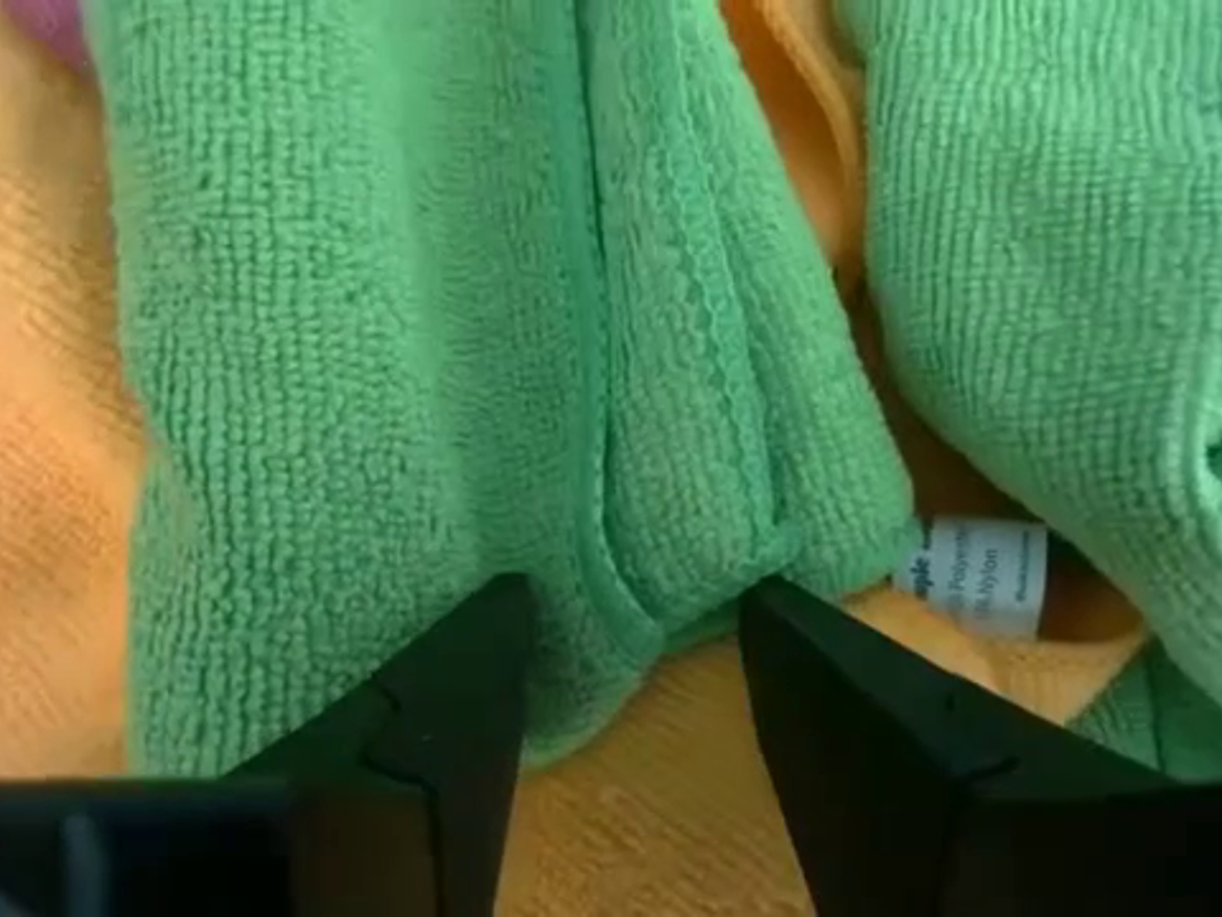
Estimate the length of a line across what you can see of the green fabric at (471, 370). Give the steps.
Real span ≈ 8.9 cm
Edges: (138, 392), (850, 347)
Apparent span = √((850 - 138)² + (392 - 347)²) = 713 px
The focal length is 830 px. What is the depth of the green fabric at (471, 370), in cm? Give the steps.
Distance from the camera = focal length × real span / apparent span = 830 × 8.9 / 713 = 10.4 cm
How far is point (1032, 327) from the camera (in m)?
0.100
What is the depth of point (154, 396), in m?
0.099
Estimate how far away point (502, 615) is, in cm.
9.1
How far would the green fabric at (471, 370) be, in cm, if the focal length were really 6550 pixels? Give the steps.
Distance from the camera = focal length × real span / apparent span = 6550 × 8.9 / 713 = 81.8 cm
